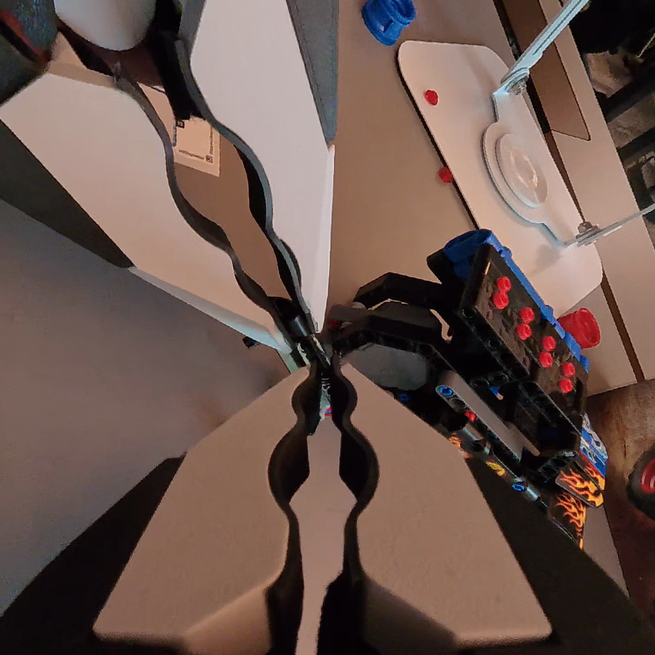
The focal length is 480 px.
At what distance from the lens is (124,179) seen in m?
0.117

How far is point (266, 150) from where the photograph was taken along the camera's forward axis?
0.127 m

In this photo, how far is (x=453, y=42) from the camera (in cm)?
43.5

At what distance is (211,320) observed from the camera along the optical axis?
0.668 ft

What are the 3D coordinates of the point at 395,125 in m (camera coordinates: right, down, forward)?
(0.044, -0.125, 0.341)

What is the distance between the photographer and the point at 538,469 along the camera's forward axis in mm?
192

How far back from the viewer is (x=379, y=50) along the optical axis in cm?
36.1

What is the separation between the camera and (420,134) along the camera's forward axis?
355mm

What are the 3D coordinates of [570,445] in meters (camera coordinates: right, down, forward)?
(0.094, 0.047, 0.179)

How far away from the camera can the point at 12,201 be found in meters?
0.110

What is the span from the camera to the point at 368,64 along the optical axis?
0.346m
